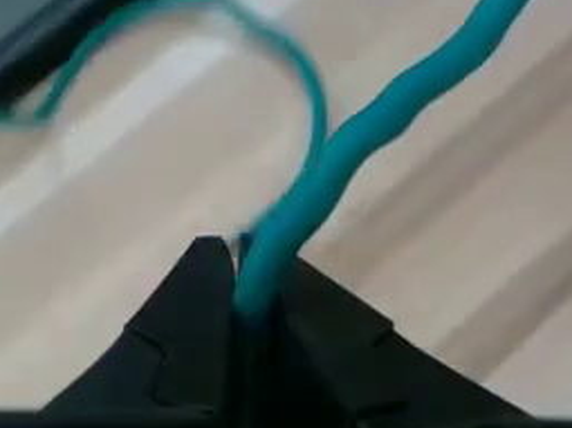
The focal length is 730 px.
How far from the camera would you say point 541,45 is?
0.800 feet

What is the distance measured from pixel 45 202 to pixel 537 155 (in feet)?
0.54

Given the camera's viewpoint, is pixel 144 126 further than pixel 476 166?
Yes

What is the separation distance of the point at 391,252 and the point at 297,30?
98mm

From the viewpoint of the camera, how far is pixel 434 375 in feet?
0.23

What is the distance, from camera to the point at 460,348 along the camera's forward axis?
0.20 metres

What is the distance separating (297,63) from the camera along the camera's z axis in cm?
26.5

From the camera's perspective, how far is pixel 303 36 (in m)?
0.27

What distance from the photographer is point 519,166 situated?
22.6cm

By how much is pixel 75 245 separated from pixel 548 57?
16.6 cm

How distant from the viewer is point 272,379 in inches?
3.28

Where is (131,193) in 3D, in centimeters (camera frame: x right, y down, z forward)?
(-5.5, -0.7, 25.4)

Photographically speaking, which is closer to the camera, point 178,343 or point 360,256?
point 178,343

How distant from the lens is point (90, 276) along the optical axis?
9.50 inches

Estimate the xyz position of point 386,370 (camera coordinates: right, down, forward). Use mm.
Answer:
(9, 14, 69)

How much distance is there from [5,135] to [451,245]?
17.7 cm
